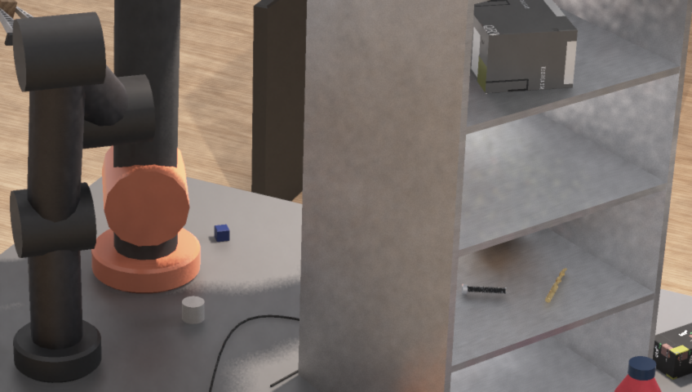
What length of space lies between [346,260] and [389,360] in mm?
123

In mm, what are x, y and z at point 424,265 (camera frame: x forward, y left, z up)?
(2204, -83, -74)

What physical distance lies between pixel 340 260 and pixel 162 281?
37.6 centimetres

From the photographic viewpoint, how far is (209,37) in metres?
5.237

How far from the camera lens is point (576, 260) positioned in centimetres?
244.6

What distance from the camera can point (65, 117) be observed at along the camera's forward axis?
7.423ft

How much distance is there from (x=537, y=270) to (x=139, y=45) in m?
0.553

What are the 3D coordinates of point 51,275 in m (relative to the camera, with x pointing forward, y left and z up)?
(2.405, 0.340, -0.092)

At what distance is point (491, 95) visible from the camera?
2.168 metres

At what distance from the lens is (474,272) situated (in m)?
2.412

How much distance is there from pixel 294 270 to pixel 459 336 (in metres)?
0.473

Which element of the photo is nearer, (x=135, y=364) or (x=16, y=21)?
(x=16, y=21)

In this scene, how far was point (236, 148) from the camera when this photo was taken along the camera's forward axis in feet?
15.319

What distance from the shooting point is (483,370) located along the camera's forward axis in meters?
2.488

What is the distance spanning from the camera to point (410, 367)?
2.275 metres

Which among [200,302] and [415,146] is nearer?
[415,146]

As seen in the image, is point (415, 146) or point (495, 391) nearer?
point (415, 146)
